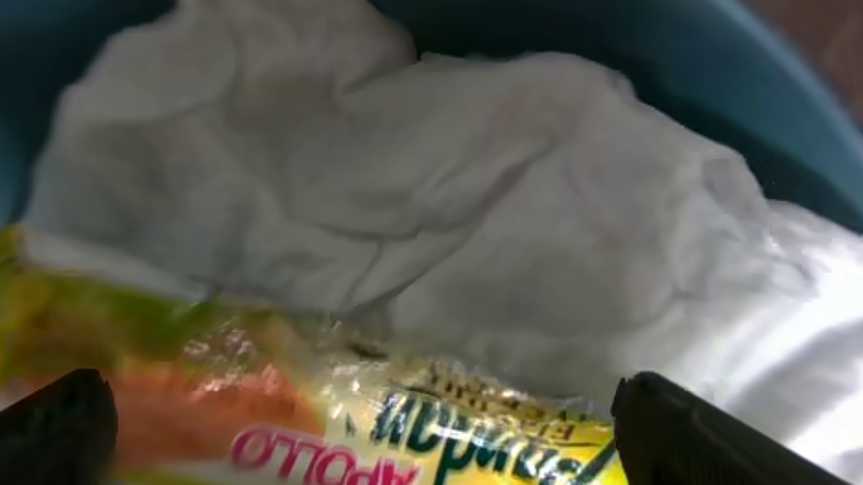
The distance separating the yellow-green snack wrapper from the fingertips is 11 mm.
